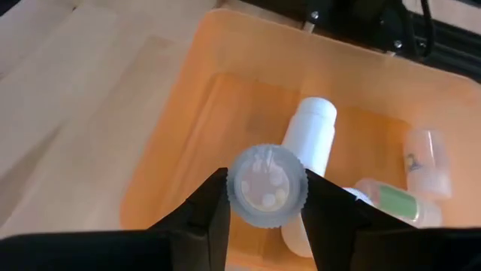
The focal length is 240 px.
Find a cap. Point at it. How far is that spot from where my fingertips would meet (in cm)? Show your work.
Where the fingertips would meet: pixel (267, 177), depth ≈ 10.9 cm
Cap: pixel (266, 174), depth ≈ 8.5 cm
Ahead = object depth − fingertip depth = 8.5 − 10.9 = -2.4 cm
Right of the fingertips ≈ -0.3 cm
Down from the fingertips ≈ -0.5 cm
Straight-line distance = √(ahead² + right² + down²) = √((-2.4)² + (-0.3)² + (-0.5)²) = 2.5 cm
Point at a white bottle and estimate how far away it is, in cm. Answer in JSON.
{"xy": [310, 135], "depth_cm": 18.7}
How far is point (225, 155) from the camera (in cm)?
21.5
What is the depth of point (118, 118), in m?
0.213
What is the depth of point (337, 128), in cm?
24.9
